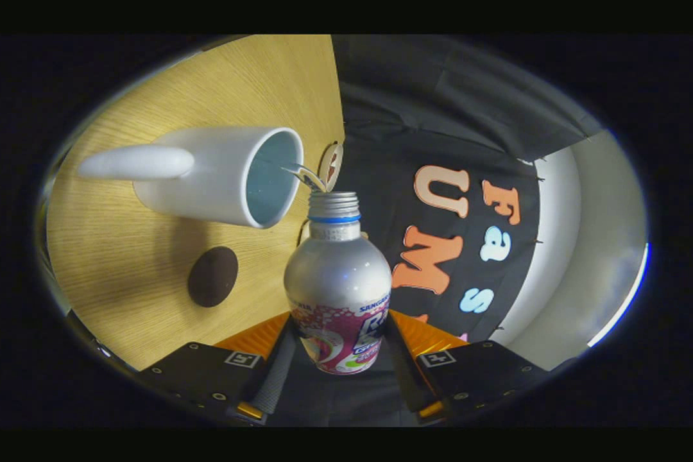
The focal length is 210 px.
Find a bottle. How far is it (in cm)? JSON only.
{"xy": [338, 289], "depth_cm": 10.1}
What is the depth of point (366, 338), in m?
0.117
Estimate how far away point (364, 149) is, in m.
0.770
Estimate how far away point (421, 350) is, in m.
0.083
